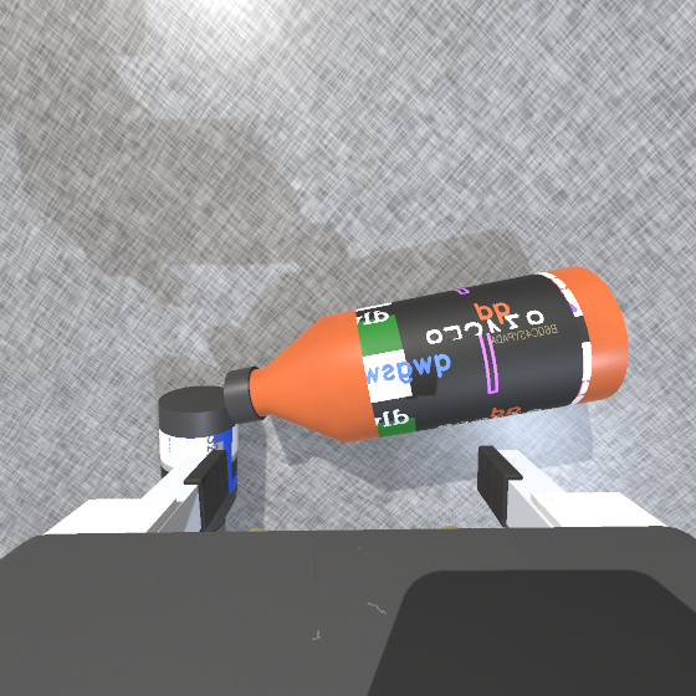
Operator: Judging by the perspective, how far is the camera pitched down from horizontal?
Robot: 77°
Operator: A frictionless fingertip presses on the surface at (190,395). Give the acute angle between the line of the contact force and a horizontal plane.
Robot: 0°
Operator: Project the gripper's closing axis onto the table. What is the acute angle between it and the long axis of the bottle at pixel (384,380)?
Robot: 11°
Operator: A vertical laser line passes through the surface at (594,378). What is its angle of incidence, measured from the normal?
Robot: 20°
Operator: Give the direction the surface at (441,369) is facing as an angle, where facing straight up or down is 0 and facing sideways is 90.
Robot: 9°
